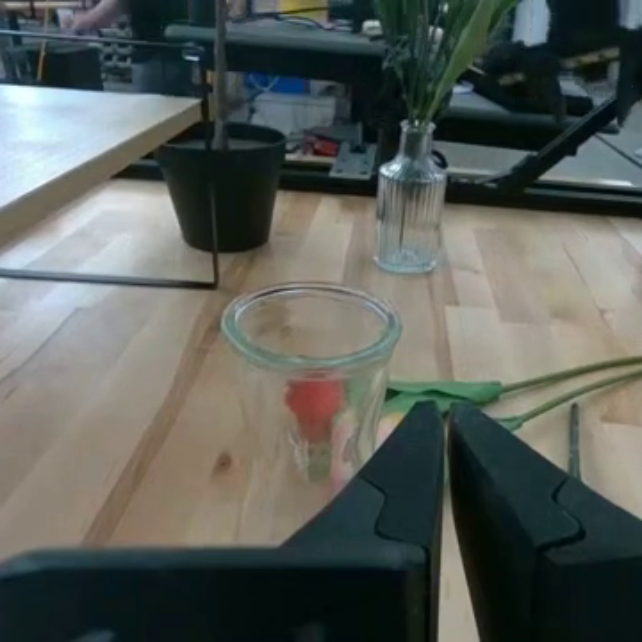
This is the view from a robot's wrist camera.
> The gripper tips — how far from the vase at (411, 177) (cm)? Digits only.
40.6
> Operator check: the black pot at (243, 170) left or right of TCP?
left
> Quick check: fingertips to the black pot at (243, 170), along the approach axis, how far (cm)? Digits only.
41.5
